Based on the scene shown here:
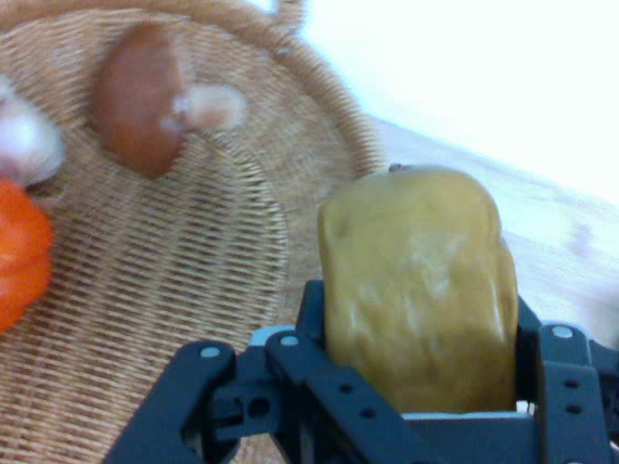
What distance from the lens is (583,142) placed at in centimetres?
44.5

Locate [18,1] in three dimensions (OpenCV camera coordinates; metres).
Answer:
(-0.144, -0.114, 0.326)

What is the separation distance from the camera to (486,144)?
0.431 metres

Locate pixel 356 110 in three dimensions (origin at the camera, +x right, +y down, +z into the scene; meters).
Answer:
(0.025, -0.065, 0.351)

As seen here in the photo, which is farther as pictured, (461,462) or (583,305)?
(583,305)

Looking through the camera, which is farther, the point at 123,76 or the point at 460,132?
the point at 460,132

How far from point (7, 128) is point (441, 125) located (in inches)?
10.13

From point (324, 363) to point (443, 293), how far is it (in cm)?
3.5

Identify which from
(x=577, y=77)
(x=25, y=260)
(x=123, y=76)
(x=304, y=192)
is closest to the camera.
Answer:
(x=25, y=260)

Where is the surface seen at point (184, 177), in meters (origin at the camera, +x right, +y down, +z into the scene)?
(-0.073, -0.032, 0.383)

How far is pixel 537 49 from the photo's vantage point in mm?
457

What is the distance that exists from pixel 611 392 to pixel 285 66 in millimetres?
266

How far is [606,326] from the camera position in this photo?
41.3 centimetres

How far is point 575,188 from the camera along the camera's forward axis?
435mm

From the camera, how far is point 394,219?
0.156m

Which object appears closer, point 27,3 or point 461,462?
point 461,462

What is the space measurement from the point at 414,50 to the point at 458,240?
1.022 ft

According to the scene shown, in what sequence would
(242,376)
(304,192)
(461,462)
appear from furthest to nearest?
(304,192) → (242,376) → (461,462)

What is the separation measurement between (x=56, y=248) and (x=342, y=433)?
294 mm

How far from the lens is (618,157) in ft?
1.467

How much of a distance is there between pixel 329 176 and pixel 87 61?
14.6 cm

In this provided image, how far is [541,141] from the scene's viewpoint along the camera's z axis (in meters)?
0.439

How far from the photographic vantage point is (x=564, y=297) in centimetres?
41.3
